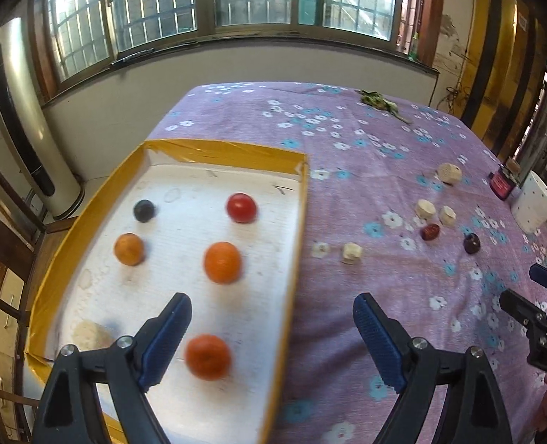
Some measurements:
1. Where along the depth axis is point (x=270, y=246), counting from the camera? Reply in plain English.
Looking through the camera, point (x=270, y=246) is about 221 mm away.
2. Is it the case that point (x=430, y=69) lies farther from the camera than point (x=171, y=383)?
yes
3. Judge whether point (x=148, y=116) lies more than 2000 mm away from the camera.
no
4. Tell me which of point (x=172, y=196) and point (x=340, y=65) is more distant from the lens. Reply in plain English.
Between point (x=172, y=196) and point (x=340, y=65), the greater distance from the camera belongs to point (x=340, y=65).
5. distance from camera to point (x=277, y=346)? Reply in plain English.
Along the camera's viewing axis, point (x=277, y=346) is 160 mm out.
